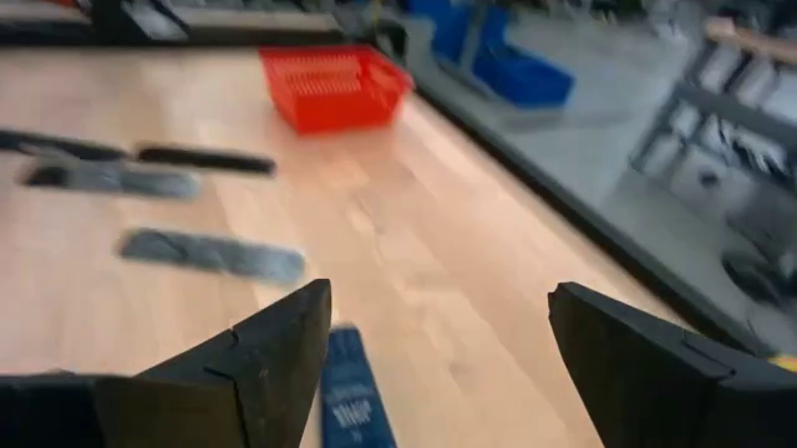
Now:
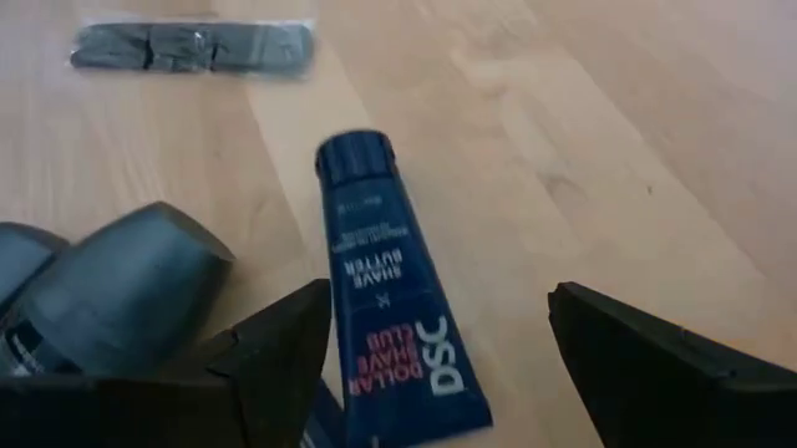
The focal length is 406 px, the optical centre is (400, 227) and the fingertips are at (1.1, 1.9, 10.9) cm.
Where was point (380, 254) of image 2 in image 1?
[355, 403]
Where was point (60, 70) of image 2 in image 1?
[105, 256]
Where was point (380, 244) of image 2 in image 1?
[356, 397]
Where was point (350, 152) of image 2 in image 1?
[342, 339]
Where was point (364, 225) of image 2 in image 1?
[346, 384]
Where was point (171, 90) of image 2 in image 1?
[196, 282]
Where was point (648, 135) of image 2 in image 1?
[506, 343]
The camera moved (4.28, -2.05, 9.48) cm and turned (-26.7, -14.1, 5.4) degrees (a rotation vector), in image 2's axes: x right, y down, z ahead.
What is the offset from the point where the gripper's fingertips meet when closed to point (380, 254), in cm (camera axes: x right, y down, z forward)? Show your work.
Same point in image 1: (355, 403)
Lens distortion: small
With the camera's turn undone = (355, 403) rotated by (26.7, 14.1, -5.4) degrees = (464, 202)
Disparity in x = 464 − 380 = 84 px
Pixels from centre = 464 − 400 = 64 px
Depth = (focal length × move right − pixels from centre × move ahead) / disparity = (406 × 4.28 − 64 × 9.48) / 84 = (1737.68 − 606.72) / 84 = 1130.96 / 84 = 13.5 cm
Right of the camera = (x − centre x) × depth / focal length = (380 − 400) × 13.5 / 406 = -0.7 cm
Down from the camera = (y − centre y) × depth / focal length = (254 − 227) × 13.5 / 406 = 0.9 cm
Offset = (right, down, depth) − fingertips = (-0.7, 0.9, 13.5) − (1.1, 1.9, 10.9) = (-1.8, -1.0, 2.6) cm
Between the fingers? no
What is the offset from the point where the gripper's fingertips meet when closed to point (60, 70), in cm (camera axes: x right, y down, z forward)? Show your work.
Same point in image 1: (105, 256)
Lens distortion: small
With the camera's turn undone = (105, 256) rotated by (26.7, 14.1, -5.4) degrees = (220, 89)
Disparity in x = 220 − 60 = 160 px
Pixels from centre = 220 − 400 = -180 px
Depth = (focal length × move right − pixels from centre × move ahead) / disparity = (406 × 4.28 − (-180) × 9.48) / 160 = (1737.68 − (-1706.4)) / 160 = 3444.08 / 160 = 21.5 cm
Right of the camera ≈ -18.2 cm
Down from the camera ≈ -8.5 cm
Offset = (right, down, depth) − fingertips = (-18.2, -8.5, 21.5) − (1.1, 1.9, 10.9) = (-19.3, -10.4, 10.6) cm
Between the fingers? no
